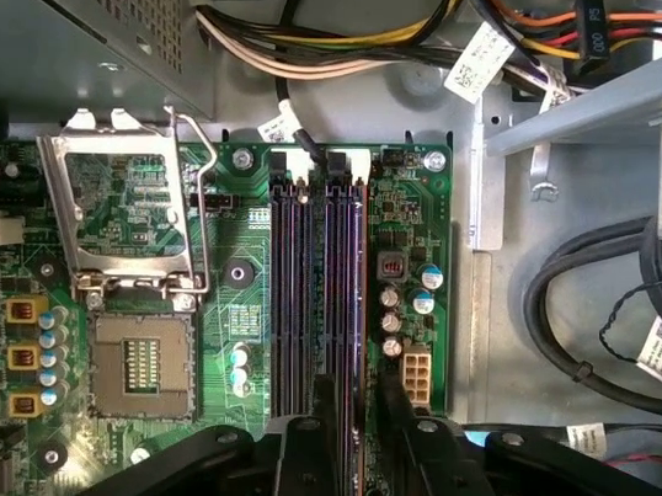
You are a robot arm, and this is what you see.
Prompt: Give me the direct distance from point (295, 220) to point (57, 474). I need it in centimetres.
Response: 14.1cm

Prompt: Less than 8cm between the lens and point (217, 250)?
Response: no

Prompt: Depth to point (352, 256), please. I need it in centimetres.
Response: 17.2cm

